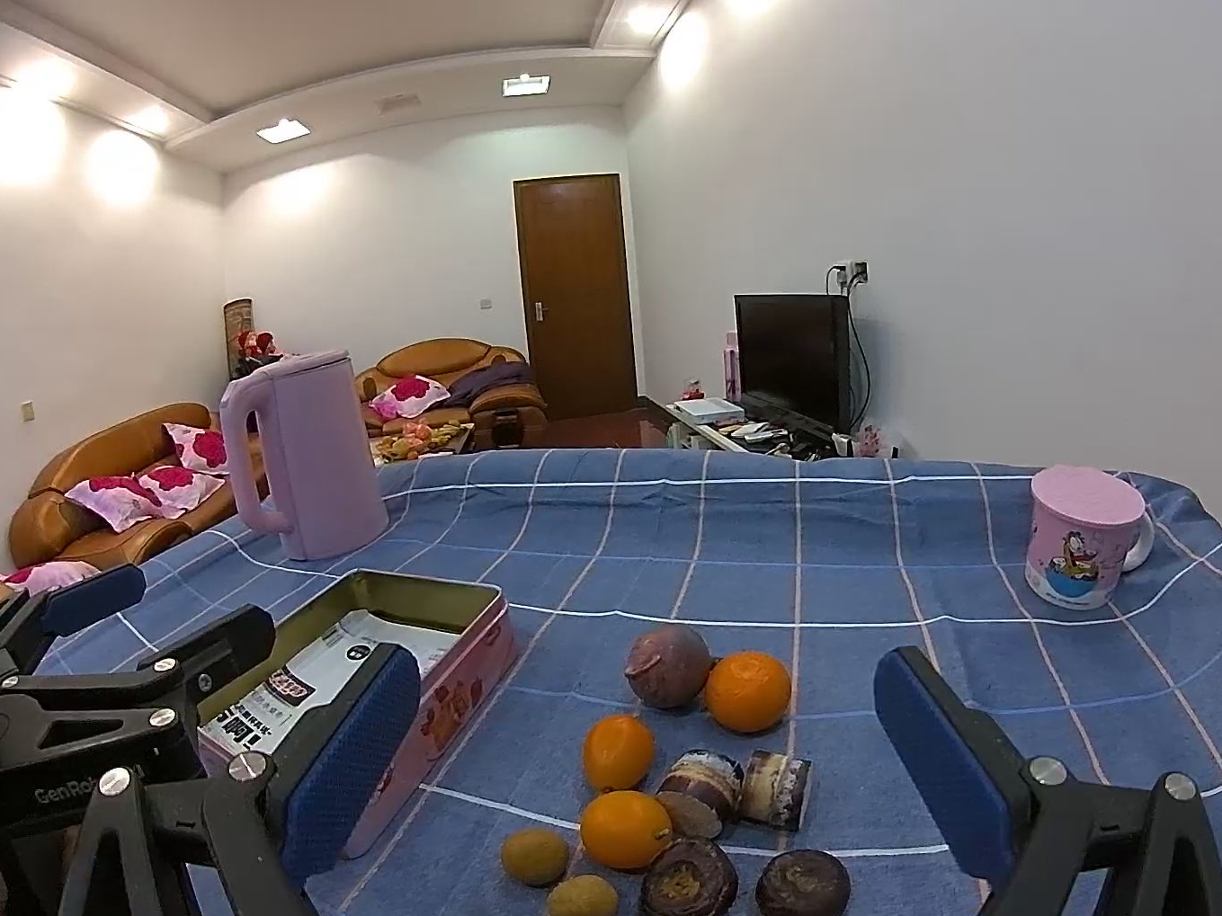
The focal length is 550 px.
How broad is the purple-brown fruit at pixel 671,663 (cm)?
Somewhere near 4.6 centimeters.
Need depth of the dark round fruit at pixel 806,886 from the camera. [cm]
About 16.0 centimeters from the camera.
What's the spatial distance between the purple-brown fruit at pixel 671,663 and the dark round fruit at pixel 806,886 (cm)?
About 14.1 centimeters apart.
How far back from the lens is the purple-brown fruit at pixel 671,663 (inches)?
11.0 inches or so.
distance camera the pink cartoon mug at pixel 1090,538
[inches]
Depth: 11.7 inches.
